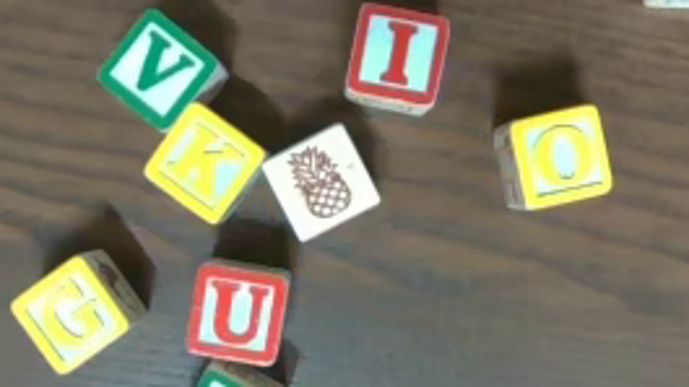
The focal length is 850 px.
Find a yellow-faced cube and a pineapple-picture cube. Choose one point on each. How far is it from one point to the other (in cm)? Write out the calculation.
Yellow-faced cube: at (549, 146), depth ≈ 27.7 cm
Pineapple-picture cube: at (318, 175), depth ≈ 27.8 cm
Offset in the image plane ≈ 7.6 cm
Depth offset = 27.8 - 27.7 = 0.1 cm
Total distance = √(offset in the image plane² + depth offset²) = √(7.6² + 0.1²) = 7.6 cm
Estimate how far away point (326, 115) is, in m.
0.307
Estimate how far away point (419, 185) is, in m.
0.308
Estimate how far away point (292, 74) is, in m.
0.306
